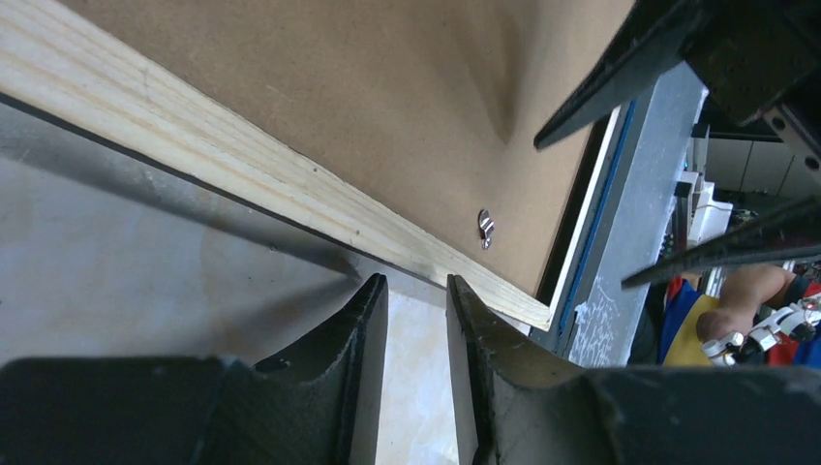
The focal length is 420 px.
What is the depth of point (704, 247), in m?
0.151
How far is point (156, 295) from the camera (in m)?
0.097
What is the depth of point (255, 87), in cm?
9.5
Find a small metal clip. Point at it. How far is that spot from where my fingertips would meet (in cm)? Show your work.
Where the fingertips would meet: at (417, 287), depth ~ 14.9 cm
Small metal clip: at (486, 223), depth ~ 19.7 cm
Forward = object depth - fingertip depth = 19.7 - 14.9 = 4.8 cm
Right of the fingertips ~ 3.2 cm
Down from the fingertips ~ -2.4 cm
Total distance = sqrt(forward**2 + right**2 + down**2) = sqrt(4.8**2 + 3.2**2 + (-2.4)**2) = 6.2 cm
